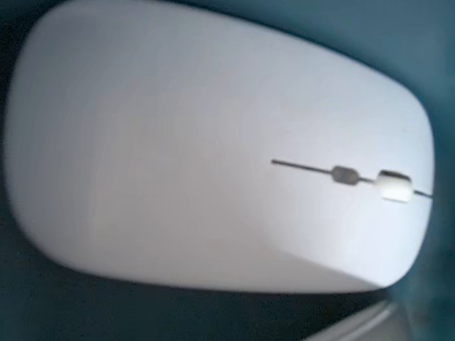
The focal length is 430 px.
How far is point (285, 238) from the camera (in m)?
0.100
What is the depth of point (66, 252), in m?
0.085
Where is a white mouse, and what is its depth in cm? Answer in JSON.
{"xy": [213, 156], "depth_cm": 9.1}
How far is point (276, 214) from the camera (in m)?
0.098
